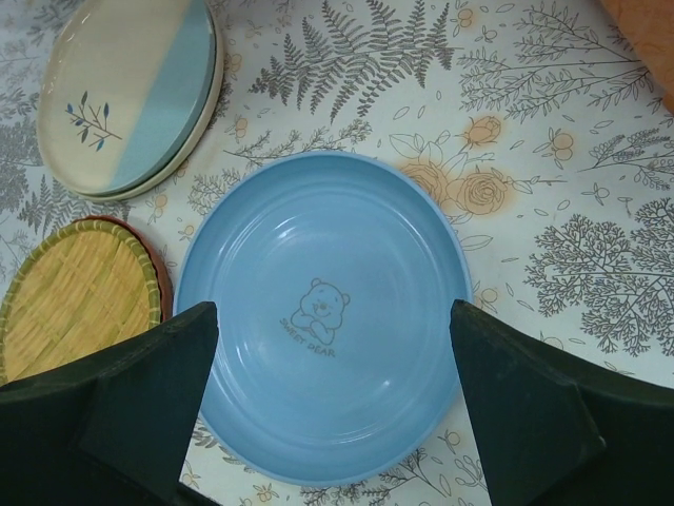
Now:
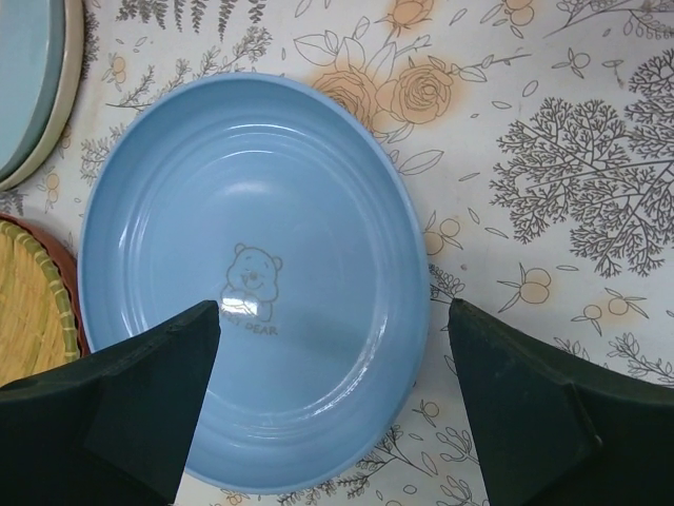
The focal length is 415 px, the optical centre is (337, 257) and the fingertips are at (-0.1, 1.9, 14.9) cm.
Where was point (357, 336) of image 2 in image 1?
[403, 368]
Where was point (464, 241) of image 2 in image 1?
[499, 308]
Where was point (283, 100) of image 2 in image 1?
[375, 177]
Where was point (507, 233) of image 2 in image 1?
[533, 307]
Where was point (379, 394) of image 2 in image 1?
[413, 419]
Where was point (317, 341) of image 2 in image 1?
[368, 366]
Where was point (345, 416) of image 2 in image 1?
[382, 432]
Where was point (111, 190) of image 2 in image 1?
[218, 219]
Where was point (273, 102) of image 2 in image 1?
[366, 177]
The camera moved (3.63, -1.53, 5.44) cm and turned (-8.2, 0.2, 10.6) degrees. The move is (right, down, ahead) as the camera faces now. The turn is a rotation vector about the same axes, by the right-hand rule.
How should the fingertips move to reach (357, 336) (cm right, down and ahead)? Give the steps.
In image 1: (403, 368)
Lens distortion: small
With the camera's turn undone = (403, 368) rotated by (8.2, -0.2, -10.6) degrees = (413, 293)
Parallax in x = 413 - 357 = 56 px
Pixels from centre = 413 - 337 = 76 px
Depth = (focal length × move right - pixels from centre × move ahead) / parallax = (415 × 3.63 - 76 × 5.44) / 56 = (1506.45 - 413.44) / 56 = 1093.01 / 56 = 19.5 cm
Right of the camera = (x - centre x) × depth / focal length = (357 - 337) × 19.5 / 415 = 0.9 cm
Down from the camera = (y - centre y) × depth / focal length = (336 - 257) × 19.5 / 415 = 3.7 cm
From the fingertips = (right, down, depth) - fingertips = (0.9, 3.7, 19.5) - (-0.1, 1.9, 14.9) = (1.0, 1.8, 4.6) cm
Is that point where the fingertips would close? no
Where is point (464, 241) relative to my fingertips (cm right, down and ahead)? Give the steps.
In image 1: (499, 308)
Lens distortion: small
With the camera's turn undone = (499, 308) rotated by (8.2, -0.2, -10.6) degrees = (498, 218)
Parallax in x = 498 - 464 = 34 px
Pixels from centre = 498 - 337 = 161 px
Depth = (focal length × move right - pixels from centre × move ahead) / parallax = (415 × 3.63 - 161 × 5.44) / 34 = (1506.45 - 875.84) / 34 = 630.61 / 34 = 18.5 cm
Right of the camera = (x - centre x) × depth / focal length = (464 - 337) × 18.5 / 415 = 5.7 cm
Down from the camera = (y - centre y) × depth / focal length = (241 - 257) × 18.5 / 415 = -0.7 cm
From the fingertips = (right, down, depth) - fingertips = (5.7, -0.7, 18.5) - (-0.1, 1.9, 14.9) = (5.8, -2.6, 3.6) cm
Is that point where the fingertips would close? no
